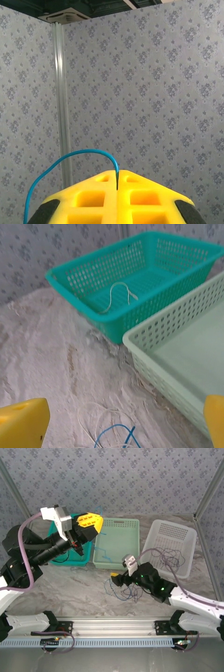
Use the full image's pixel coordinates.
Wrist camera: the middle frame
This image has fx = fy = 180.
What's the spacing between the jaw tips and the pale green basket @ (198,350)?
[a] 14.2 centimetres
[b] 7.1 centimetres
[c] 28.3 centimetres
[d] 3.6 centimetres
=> [c] 28.3 centimetres
